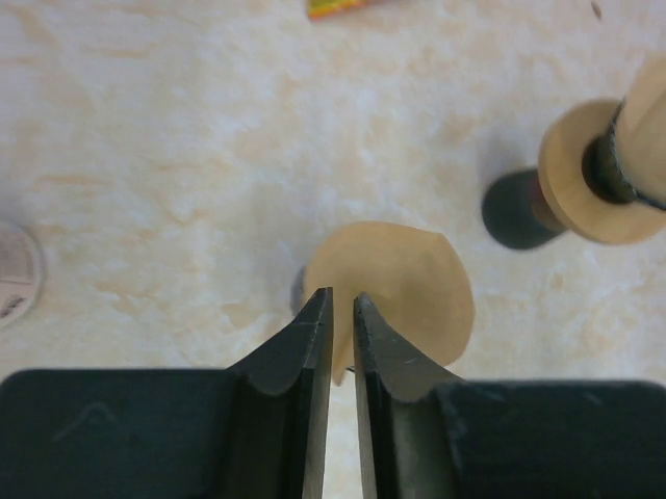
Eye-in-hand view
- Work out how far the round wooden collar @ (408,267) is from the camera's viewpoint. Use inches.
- about 10.1 inches
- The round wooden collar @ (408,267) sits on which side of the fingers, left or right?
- right
